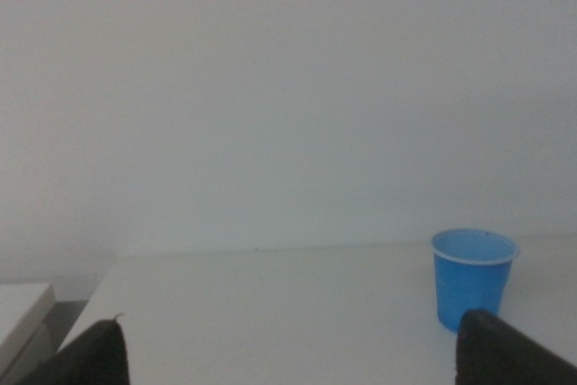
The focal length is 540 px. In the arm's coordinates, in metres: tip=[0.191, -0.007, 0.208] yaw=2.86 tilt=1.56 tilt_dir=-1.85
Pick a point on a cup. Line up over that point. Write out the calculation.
Cup: pixel (464, 285)
Spot straight below the gripper: below the picture
Error right in the picture ≈ 0.146 m
Error up in the picture ≈ 0.292 m
Picture right, in the arm's axes = (cos(yaw), sin(yaw)) = (cos(2.86), sin(2.86)) = (-0.961, 0.278)
Picture up, in the arm's axes = (-sin(yaw), cos(yaw)) = (-0.278, -0.961)
Move = error right * picture right + error up * picture up = 0.146 * (-0.961, 0.278) + 0.292 * (-0.278, -0.961) = (-0.221, -0.240) m
Goal = tip + move = (0.191, -0.007) + (-0.221, -0.240) = (-0.030, -0.247) m
Distance to move = sqrt((-0.221)^2 + (-0.240)^2) = 0.326 m
Lined up before the move (within 0.02 m)? 0.326 >= 0.02, so no
